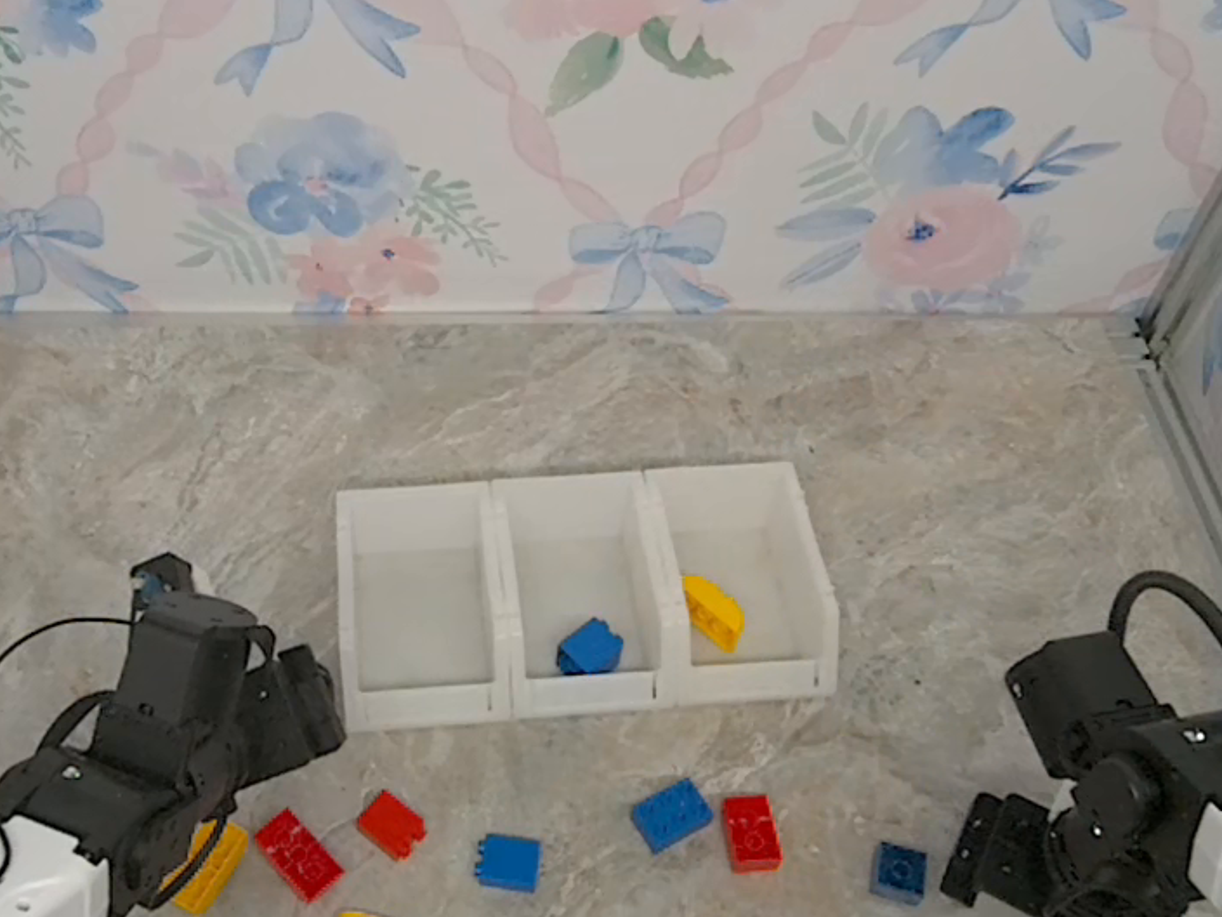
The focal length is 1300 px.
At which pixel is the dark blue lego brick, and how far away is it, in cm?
(900, 874), 88.3 cm
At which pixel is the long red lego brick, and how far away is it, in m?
(302, 858), 0.886 m
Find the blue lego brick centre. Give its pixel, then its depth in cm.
(502, 862), 90.8 cm
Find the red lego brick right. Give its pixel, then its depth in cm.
(748, 820), 91.2 cm
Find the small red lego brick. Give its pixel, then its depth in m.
(384, 818), 0.921 m
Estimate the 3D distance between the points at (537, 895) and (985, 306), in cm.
74.2
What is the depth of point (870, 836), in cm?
91.8
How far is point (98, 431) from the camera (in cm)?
114.7
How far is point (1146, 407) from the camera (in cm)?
119.0
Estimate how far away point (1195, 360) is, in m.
1.234
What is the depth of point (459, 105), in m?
1.087
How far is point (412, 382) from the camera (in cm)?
119.1
